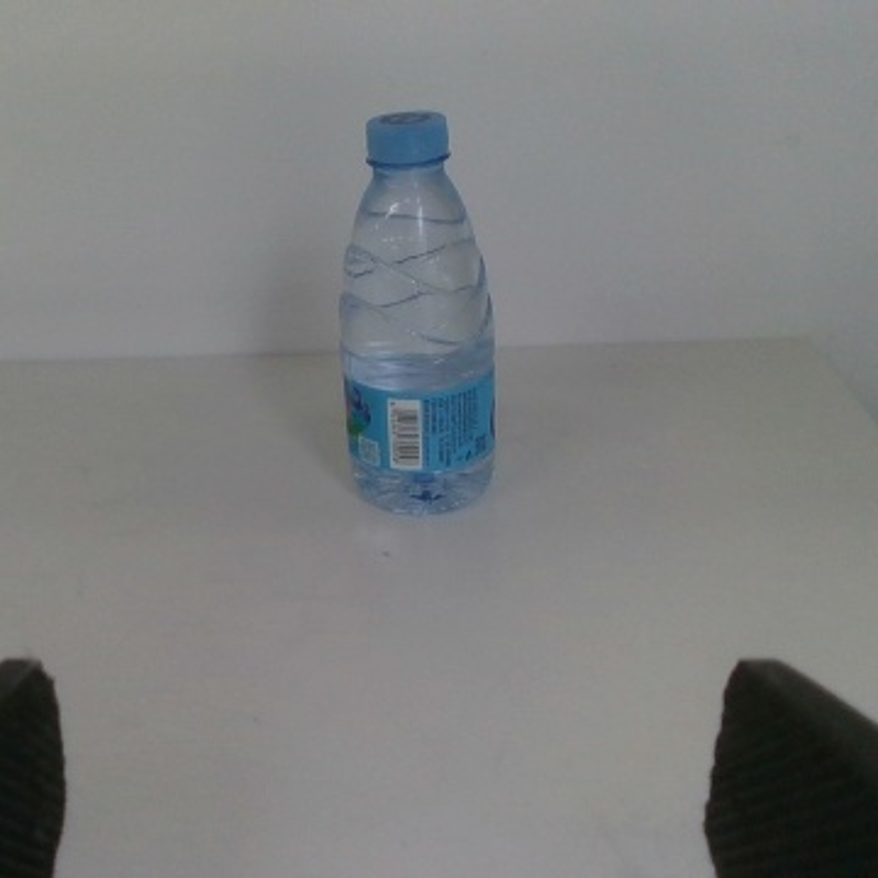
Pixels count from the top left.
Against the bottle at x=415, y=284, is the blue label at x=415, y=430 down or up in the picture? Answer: down
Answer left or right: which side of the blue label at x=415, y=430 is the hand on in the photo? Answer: left
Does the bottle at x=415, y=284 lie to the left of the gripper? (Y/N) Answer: N.
